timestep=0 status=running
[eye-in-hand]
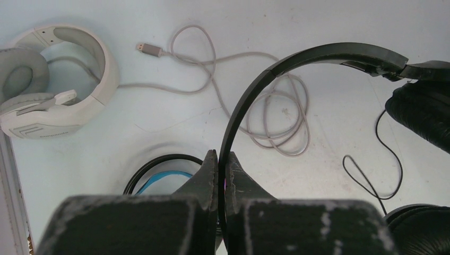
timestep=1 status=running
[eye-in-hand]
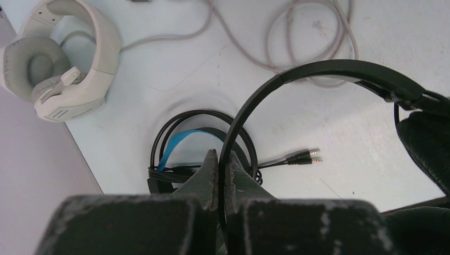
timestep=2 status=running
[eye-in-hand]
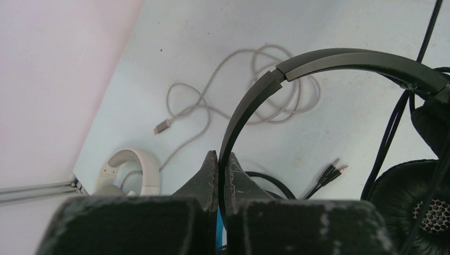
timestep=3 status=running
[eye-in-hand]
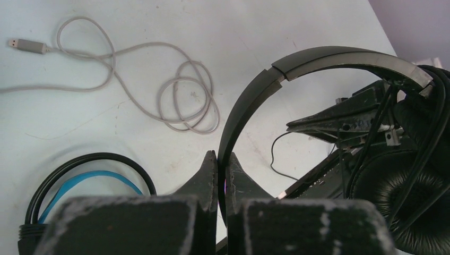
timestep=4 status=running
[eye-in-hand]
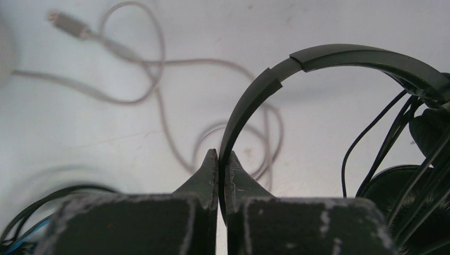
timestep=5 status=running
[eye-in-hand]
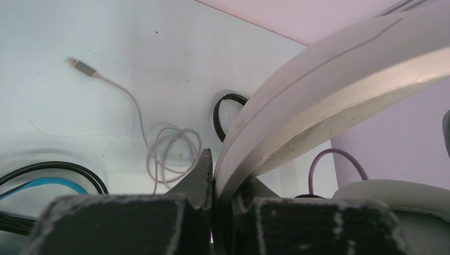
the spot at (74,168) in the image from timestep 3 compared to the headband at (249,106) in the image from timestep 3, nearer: The headband at (249,106) in the image from timestep 3
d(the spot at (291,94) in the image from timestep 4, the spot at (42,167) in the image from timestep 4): 34.5 centimetres
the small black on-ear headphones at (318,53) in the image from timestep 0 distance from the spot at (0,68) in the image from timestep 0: 44.9 centimetres
